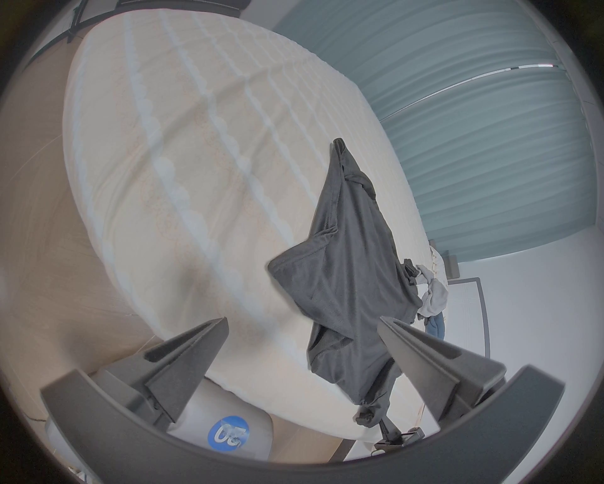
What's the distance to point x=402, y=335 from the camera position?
6.4 cm
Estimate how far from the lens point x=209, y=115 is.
13.6 cm
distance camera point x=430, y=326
64.8 cm
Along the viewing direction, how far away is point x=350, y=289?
23.3 cm
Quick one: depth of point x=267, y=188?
17.3 cm
